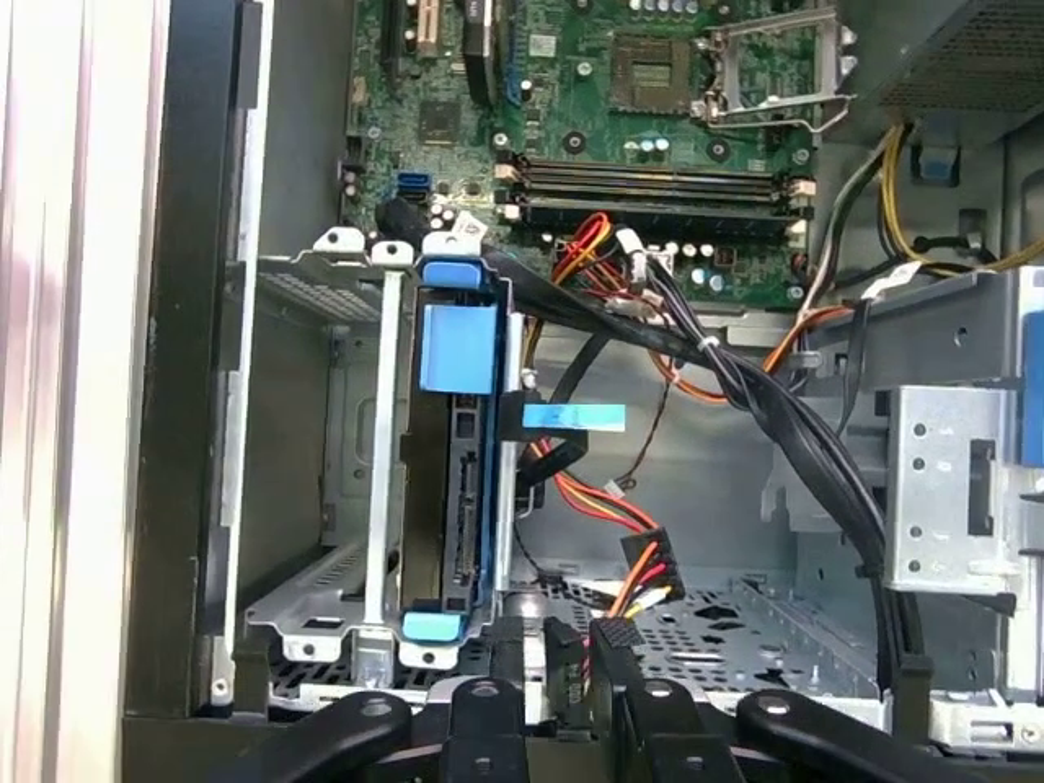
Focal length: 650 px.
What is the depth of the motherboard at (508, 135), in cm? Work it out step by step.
Physical size ≈ 24.4 cm
Edge pixels: (345, 125), (813, 156)
Size in pixels = √((813 − 345)² + (156 − 125)²) = 469 px
Distance = focal length × physical size / size in pixels = 650 × 24.4 / 469 = 33.8 cm
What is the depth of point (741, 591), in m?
0.34
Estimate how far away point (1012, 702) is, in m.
0.19
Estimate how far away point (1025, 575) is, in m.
0.19
